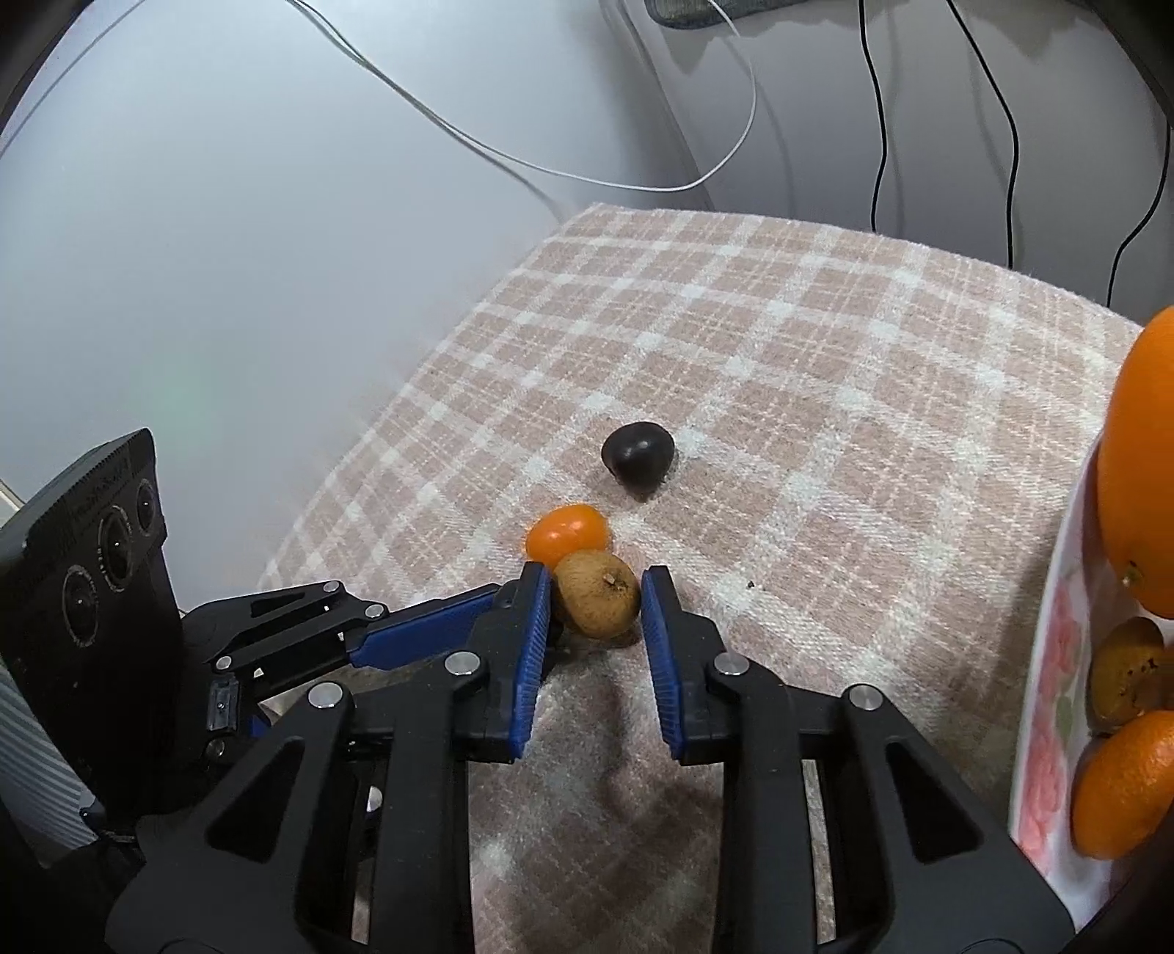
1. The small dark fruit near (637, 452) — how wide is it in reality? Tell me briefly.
2.4 cm, roughly.
